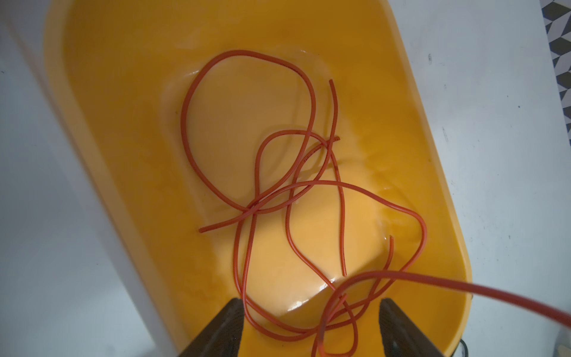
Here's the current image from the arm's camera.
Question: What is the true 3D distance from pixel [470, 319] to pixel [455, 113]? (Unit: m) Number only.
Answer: 0.229

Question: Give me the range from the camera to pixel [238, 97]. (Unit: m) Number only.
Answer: 0.153

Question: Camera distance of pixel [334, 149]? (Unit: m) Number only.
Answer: 0.180

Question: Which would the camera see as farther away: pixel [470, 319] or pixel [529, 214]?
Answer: pixel [529, 214]

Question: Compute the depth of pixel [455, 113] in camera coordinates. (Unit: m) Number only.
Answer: 0.235

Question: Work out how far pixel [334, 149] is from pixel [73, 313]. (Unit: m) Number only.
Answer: 0.199

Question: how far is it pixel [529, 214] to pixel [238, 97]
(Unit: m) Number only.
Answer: 0.402

